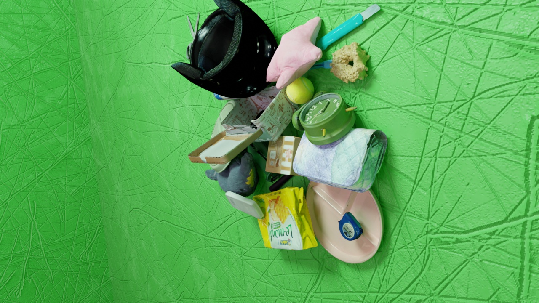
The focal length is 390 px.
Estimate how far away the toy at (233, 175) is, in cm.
117.6
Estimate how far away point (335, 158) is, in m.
0.804
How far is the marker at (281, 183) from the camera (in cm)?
106.7
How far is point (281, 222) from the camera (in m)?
0.996
